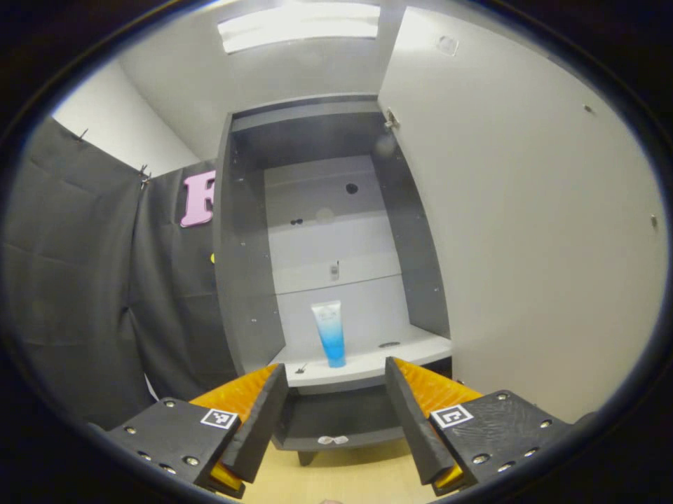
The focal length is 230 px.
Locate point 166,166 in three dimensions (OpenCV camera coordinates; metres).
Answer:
(-1.759, -1.025, 1.661)

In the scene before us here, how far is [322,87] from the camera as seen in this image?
5.676ft

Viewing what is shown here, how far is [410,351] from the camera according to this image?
374 millimetres

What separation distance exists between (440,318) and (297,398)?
1.635ft

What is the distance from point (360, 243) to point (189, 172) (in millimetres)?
1106

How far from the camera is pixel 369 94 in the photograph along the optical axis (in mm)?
434

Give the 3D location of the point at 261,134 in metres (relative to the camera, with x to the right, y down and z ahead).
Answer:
(-0.186, -0.339, 0.469)

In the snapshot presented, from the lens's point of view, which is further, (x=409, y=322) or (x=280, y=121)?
(x=409, y=322)

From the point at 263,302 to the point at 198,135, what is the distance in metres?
2.736

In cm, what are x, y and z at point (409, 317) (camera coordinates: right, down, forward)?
(21.6, 22.0, 61.2)

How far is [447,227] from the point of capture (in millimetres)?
316

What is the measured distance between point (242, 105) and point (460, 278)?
8.594 ft

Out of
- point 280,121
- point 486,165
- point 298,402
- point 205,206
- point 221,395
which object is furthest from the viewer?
point 205,206

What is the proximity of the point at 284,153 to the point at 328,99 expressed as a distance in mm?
247

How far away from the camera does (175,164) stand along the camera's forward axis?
183.6 centimetres

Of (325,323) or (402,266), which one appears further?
(402,266)

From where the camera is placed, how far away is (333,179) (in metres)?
0.713

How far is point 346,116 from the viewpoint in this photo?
1.481 ft

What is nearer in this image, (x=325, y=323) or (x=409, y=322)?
(x=325, y=323)

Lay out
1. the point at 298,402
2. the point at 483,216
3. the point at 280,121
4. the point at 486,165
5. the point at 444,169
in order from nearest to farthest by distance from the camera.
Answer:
the point at 486,165
the point at 483,216
the point at 444,169
the point at 280,121
the point at 298,402

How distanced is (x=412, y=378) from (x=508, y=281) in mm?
181

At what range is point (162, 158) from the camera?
1574 mm

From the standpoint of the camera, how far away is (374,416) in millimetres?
397
